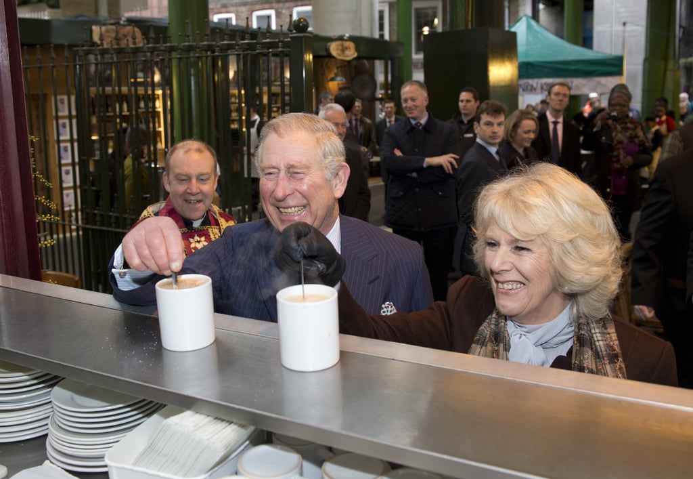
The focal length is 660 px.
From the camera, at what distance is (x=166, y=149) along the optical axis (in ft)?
17.2

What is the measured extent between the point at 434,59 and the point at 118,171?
14.6 ft

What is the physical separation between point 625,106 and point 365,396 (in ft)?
24.1

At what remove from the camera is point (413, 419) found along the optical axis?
1.19 m

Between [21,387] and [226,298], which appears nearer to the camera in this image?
[21,387]

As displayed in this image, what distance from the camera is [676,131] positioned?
14.6 ft

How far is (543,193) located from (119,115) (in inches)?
163

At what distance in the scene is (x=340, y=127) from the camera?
5.23 metres

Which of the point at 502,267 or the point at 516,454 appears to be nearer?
the point at 516,454

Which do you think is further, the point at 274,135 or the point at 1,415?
the point at 274,135

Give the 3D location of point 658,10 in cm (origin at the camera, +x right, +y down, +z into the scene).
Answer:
(1083, -795, 2300)

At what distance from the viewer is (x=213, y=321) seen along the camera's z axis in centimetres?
164

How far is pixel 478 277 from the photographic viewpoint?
7.67ft

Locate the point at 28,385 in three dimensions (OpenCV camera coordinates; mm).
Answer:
(-843, 387, 1752)

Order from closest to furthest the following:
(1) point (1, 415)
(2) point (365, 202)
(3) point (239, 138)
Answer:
(1) point (1, 415) → (3) point (239, 138) → (2) point (365, 202)

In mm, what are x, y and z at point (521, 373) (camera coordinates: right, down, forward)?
(359, 275, 1357)

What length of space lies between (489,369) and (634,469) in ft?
1.34

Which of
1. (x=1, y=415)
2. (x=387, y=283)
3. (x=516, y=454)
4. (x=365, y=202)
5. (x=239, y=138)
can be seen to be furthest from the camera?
(x=365, y=202)

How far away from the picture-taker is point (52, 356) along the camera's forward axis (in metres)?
1.54

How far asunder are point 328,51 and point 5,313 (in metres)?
15.2

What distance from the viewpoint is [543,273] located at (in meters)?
2.00

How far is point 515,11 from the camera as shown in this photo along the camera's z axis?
32.2 metres

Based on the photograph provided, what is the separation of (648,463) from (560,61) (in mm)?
12386
